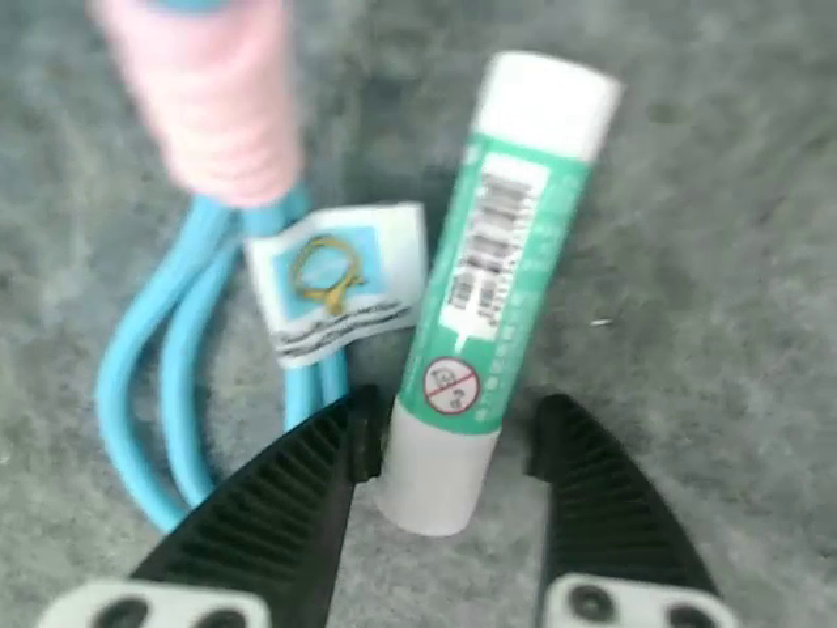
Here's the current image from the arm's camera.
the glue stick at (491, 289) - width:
0.8 inches
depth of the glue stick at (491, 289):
3.7 inches
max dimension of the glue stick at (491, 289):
3.4 inches
